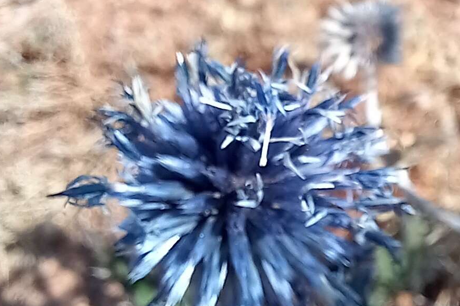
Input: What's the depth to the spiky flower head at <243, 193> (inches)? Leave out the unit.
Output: 6.1
